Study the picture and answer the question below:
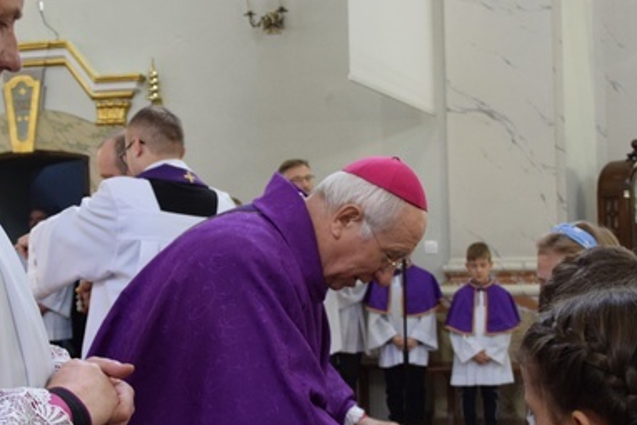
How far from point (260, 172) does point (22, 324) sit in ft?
25.3

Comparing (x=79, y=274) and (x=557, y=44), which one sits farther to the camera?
(x=557, y=44)

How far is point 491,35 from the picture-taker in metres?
8.21

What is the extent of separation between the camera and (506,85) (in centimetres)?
818

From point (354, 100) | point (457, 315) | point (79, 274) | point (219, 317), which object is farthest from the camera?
point (354, 100)

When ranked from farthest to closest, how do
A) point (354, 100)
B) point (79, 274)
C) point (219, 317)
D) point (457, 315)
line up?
point (354, 100) → point (457, 315) → point (79, 274) → point (219, 317)

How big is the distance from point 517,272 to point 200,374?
625 centimetres

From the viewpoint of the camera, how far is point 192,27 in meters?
9.23

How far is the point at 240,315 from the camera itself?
210 cm

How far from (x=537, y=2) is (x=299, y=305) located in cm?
648

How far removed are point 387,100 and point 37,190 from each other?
4138mm

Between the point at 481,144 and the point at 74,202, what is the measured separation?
437 centimetres

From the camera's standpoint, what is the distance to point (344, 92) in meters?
8.90

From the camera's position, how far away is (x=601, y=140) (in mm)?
9310

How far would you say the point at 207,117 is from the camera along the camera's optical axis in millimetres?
9154

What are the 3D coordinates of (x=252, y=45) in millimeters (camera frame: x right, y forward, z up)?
(-636, 9126, 1593)

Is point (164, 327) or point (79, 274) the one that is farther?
point (79, 274)

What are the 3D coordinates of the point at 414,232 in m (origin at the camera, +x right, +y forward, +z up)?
(0.24, 2.41, -0.05)

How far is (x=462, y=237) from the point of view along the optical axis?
823cm

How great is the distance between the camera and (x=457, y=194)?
8.24 meters

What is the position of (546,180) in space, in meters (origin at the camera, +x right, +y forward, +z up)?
(1.89, 8.05, 0.26)

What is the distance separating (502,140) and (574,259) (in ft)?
18.5

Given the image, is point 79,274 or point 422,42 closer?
point 79,274
